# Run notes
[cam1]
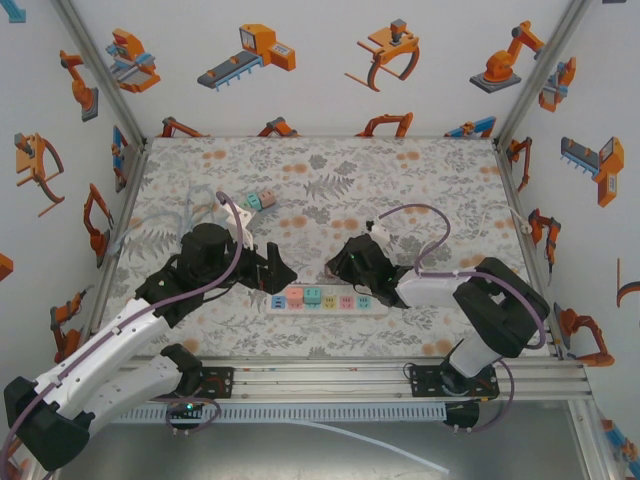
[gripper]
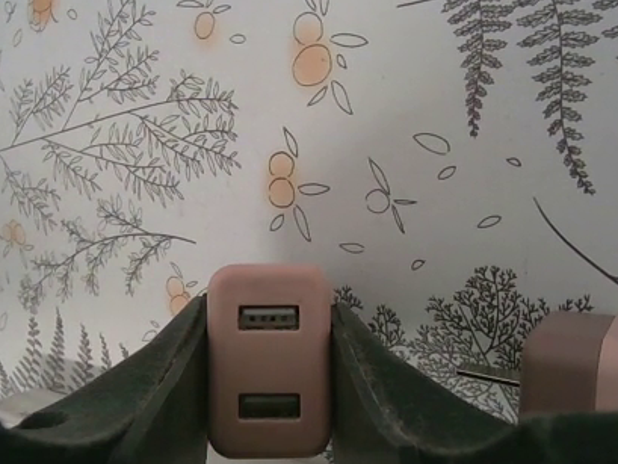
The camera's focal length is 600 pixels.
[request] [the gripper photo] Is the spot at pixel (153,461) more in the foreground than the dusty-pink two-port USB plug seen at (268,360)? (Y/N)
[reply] Y
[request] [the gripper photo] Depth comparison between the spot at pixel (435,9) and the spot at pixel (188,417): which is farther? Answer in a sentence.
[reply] My answer is the spot at pixel (435,9).
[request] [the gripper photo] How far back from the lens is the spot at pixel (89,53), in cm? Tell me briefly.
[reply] Approximately 21.7 cm.
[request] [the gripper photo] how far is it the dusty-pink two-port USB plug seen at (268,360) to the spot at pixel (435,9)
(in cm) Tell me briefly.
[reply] Around 9.0 cm.
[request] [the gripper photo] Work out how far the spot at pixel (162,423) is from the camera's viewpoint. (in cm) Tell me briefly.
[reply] Somewhere near 7.8 cm.
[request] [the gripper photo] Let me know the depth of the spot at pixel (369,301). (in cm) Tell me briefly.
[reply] Depth: 16.3 cm.
